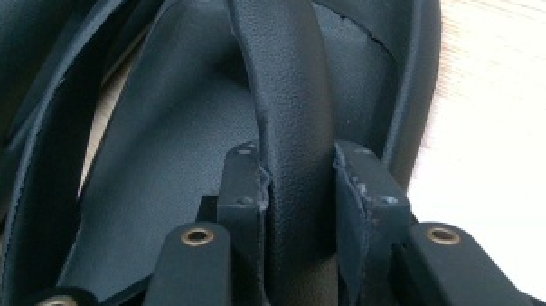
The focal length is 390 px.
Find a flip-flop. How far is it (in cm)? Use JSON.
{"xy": [84, 236], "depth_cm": 17.6}
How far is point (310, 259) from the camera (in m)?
0.09
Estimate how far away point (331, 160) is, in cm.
9.2
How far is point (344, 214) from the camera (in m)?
0.08
